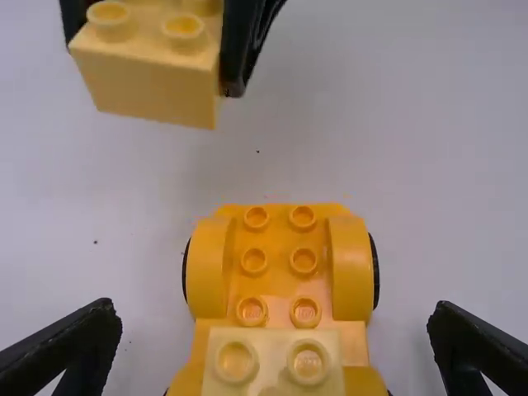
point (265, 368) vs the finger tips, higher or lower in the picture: lower
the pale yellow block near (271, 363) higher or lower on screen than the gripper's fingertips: lower
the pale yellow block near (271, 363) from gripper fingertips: 2.4 centimeters
